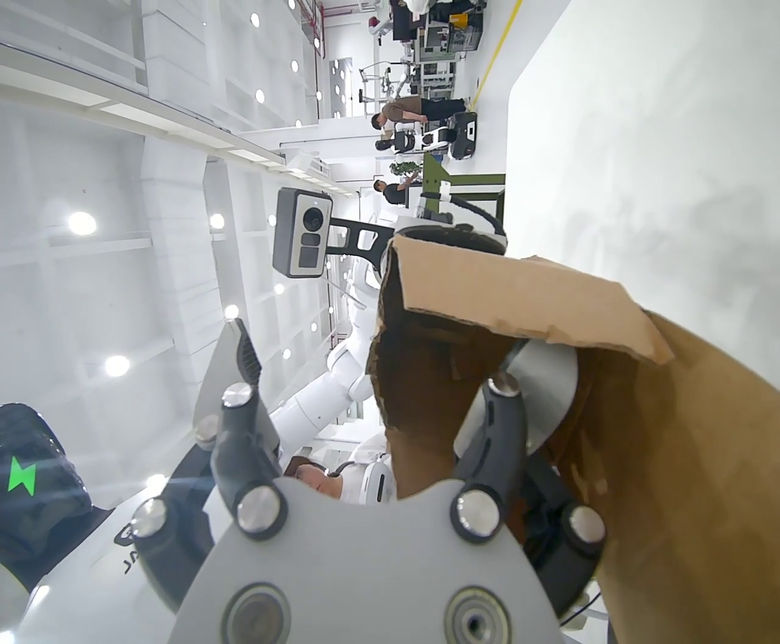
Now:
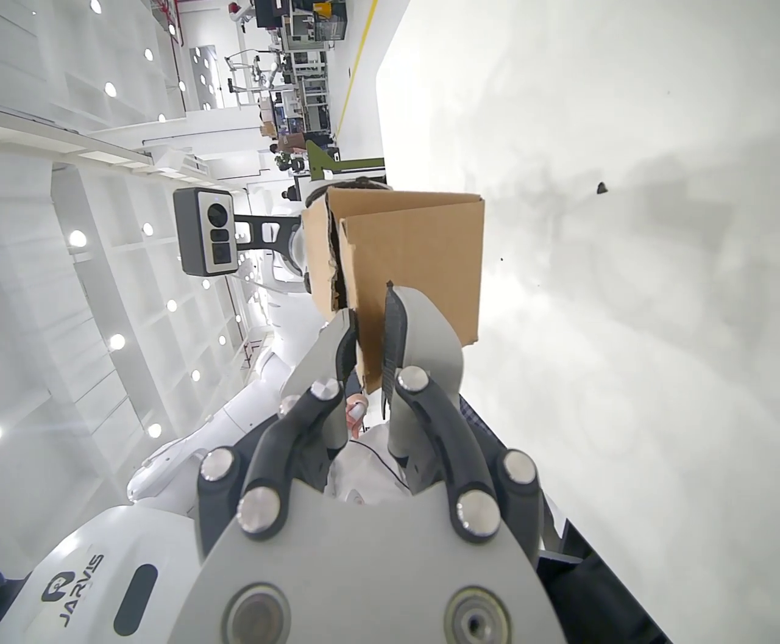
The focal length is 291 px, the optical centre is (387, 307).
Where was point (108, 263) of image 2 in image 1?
[237, 244]
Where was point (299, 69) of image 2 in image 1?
[427, 80]
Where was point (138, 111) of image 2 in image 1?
[280, 116]
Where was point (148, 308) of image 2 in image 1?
[261, 288]
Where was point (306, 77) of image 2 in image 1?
[432, 88]
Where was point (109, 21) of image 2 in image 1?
[265, 34]
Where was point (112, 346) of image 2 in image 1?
[227, 314]
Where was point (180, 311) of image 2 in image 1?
[285, 294]
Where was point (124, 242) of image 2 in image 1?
[252, 229]
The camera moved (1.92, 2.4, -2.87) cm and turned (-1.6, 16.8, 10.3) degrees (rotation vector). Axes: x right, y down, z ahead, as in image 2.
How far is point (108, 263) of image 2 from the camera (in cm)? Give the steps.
Same point in image 1: (237, 244)
Lens distortion: too large to triangulate
Depth ≈ 373.4 cm
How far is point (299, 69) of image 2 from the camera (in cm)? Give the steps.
Same point in image 1: (427, 80)
Lens distortion: too large to triangulate
Depth ≈ 351.4 cm
